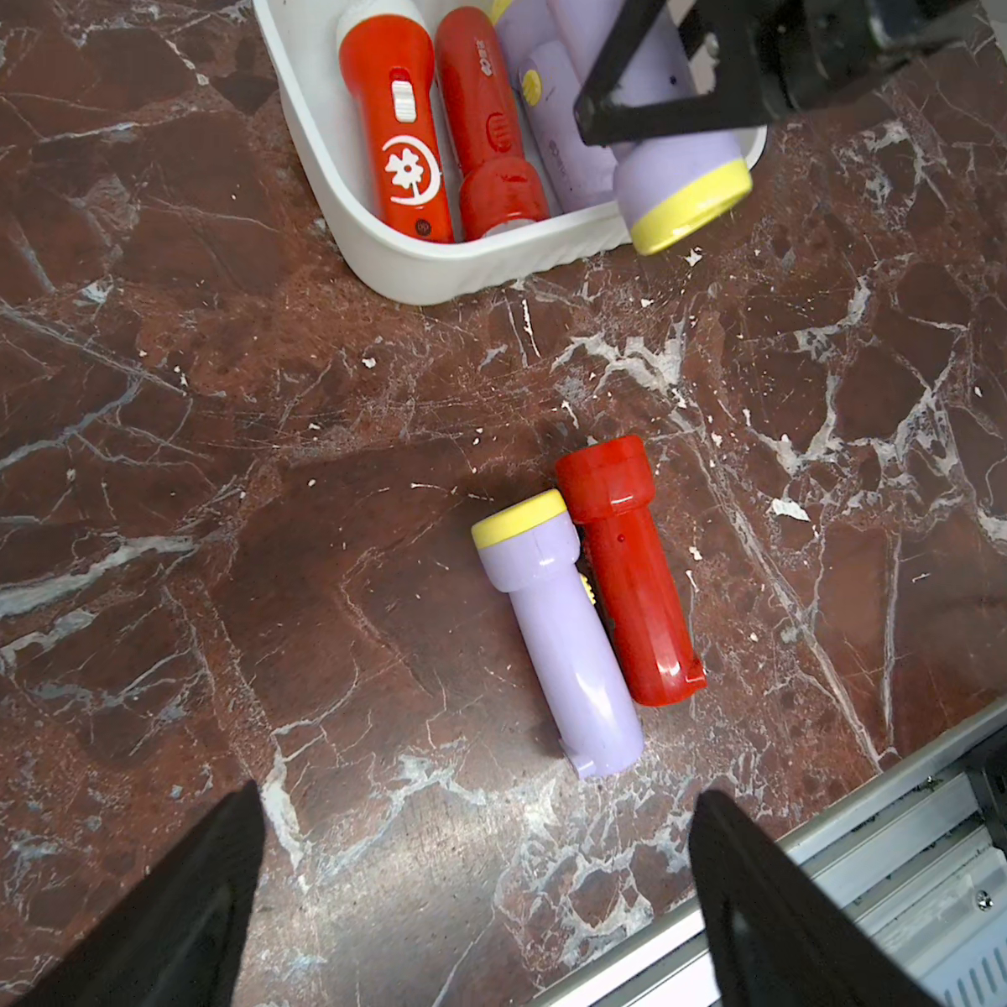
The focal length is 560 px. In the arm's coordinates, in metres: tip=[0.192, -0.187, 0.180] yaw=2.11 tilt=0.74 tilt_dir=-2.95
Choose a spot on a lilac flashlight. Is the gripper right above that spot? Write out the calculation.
Lilac flashlight: pixel (525, 540)
Spot straight below the gripper: (361, 705)
Error right in the picture ≈ 0.063 m
Error up in the picture ≈ 0.067 m
Picture right, in the arm's axes = (cos(yaw), sin(yaw)) = (cos(2.11), sin(2.11)) = (-0.513, 0.858)
Picture up, in the arm's axes = (-sin(yaw), cos(yaw)) = (-0.858, -0.513)
Move = error right · picture right + error up · picture up = 0.063 · (-0.513, 0.858) + 0.067 · (-0.858, -0.513) = (-0.090, 0.020) m
Goal = tip + move = (0.192, -0.187) + (-0.090, 0.020) = (0.102, -0.167) m
Length of the move = √((-0.090)² + 0.020²) = 0.092 m
Lined up (within 0.02 m)? 0.092 ≥ 0.02, so no
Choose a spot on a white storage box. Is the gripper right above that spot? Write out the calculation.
White storage box: pixel (414, 270)
Spot straight below the gripper: (361, 705)
Error right in the picture ≈ 0.011 m
Error up in the picture ≈ 0.175 m
Picture right, in the arm's axes = (cos(yaw), sin(yaw)) = (cos(2.11), sin(2.11)) = (-0.513, 0.858)
Picture up, in the arm's axes = (-sin(yaw), cos(yaw)) = (-0.858, -0.513)
Move = error right · picture right + error up · picture up = 0.011 · (-0.513, 0.858) + 0.175 · (-0.858, -0.513) = (-0.156, -0.080) m
Goal = tip + move = (0.192, -0.187) + (-0.156, -0.080) = (0.036, -0.267) m
Length of the move = √((-0.156)² + (-0.080)²) = 0.175 m
Lined up (within 0.02 m)? 0.175 ≥ 0.02, so no
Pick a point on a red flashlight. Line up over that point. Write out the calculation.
Red flashlight: pixel (604, 477)
Spot straight below the gripper: (361, 705)
Error right in the picture ≈ 0.106 m
Error up in the picture ≈ 0.097 m
Picture right, in the arm's axes = (cos(yaw), sin(yaw)) = (cos(2.11), sin(2.11)) = (-0.513, 0.858)
Picture up, in the arm's axes = (-sin(yaw), cos(yaw)) = (-0.858, -0.513)
Move = error right · picture right + error up · picture up = 0.106 · (-0.513, 0.858) + 0.097 · (-0.858, -0.513) = (-0.138, 0.041) m
Goal = tip + move = (0.192, -0.187) + (-0.138, 0.041) = (0.054, -0.146) m
Length of the move = √((-0.138)² + 0.041²) = 0.144 m
Lined up already (within 0.02 m)? 0.144 ≥ 0.02, so no
